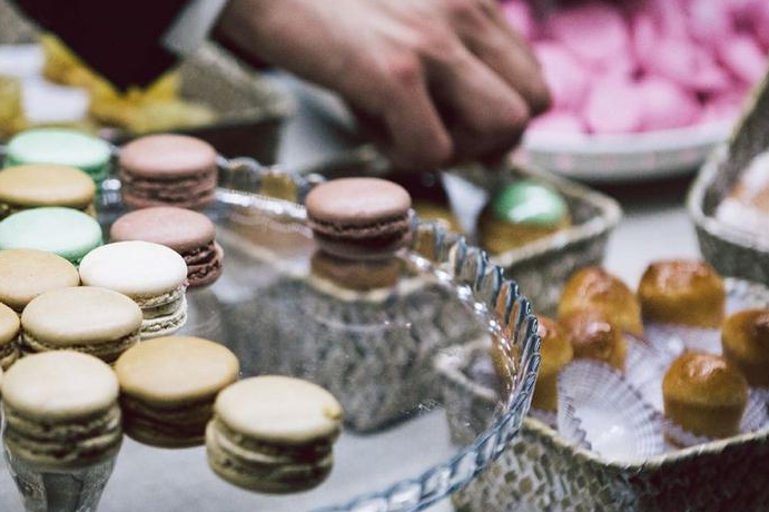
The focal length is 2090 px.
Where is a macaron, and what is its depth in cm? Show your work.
Position in the image: (273, 434)
Endpoints: (205, 442), (341, 426)
Size in the image = √((341 − 205)² + (442 − 426)²) = 137 px
Real size ≈ 4.7 cm
Depth = focal length × real size / size in the image = 2090 × 4.7 / 137 = 71.7 cm
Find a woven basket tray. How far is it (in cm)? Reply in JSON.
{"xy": [7, 23], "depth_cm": 120.2}
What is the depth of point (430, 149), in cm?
95.2
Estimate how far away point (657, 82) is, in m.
1.09
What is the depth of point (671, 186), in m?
1.09
